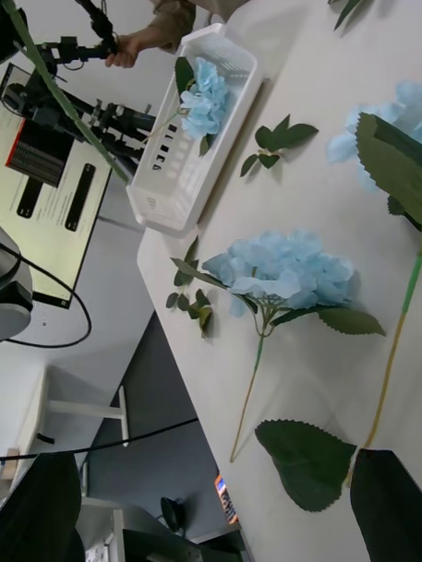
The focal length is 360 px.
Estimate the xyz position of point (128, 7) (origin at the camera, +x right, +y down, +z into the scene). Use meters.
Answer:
(-0.437, -1.454, 1.909)

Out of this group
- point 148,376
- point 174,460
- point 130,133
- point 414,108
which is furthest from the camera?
point 148,376

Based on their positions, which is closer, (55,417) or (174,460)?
(174,460)

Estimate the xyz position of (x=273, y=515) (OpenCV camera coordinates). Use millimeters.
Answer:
(64, 240, 368)

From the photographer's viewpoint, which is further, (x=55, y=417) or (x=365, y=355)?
(x=55, y=417)

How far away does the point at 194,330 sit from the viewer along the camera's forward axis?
0.640m

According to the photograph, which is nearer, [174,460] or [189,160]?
[189,160]

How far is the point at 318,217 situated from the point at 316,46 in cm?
29.3

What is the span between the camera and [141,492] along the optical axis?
97.24 inches

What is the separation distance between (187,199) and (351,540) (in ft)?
2.263

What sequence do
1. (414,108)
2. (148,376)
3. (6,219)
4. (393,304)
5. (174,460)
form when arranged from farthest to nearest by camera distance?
1. (148,376)
2. (174,460)
3. (6,219)
4. (393,304)
5. (414,108)

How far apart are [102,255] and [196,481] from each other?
65.46 inches

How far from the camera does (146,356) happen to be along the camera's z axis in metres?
3.086

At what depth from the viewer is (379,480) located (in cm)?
8.7

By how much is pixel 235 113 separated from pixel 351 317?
0.459 metres

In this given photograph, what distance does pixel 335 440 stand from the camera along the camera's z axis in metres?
0.318

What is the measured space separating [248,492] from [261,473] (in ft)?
0.103

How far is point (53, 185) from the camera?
1951 millimetres

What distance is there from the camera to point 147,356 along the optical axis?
10.050 feet

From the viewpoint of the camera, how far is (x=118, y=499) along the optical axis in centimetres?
280.6

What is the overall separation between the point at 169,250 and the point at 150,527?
22.05 inches

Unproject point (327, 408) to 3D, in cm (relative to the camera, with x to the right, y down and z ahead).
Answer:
(11.1, 12.2, 34.6)

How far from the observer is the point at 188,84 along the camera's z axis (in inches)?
29.47
